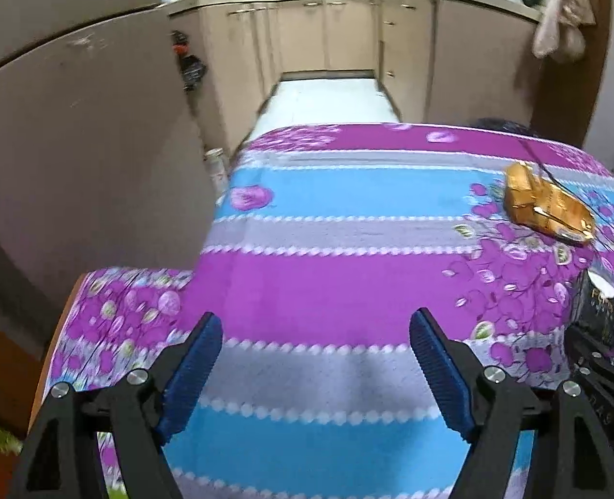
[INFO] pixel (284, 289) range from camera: 8.2in
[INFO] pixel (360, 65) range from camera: 85.3in
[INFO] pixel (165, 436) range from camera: 2.3in
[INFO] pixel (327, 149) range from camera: 13.2in
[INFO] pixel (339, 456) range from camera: 5.2in
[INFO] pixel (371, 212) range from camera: 10.0in
